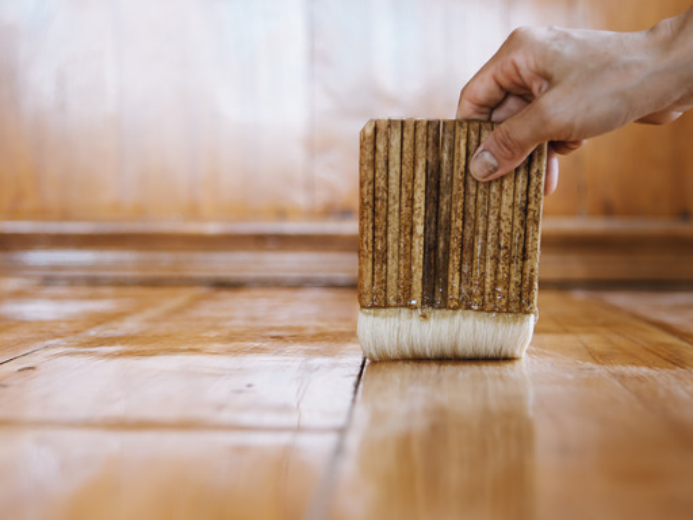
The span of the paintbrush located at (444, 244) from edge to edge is 10 cm.
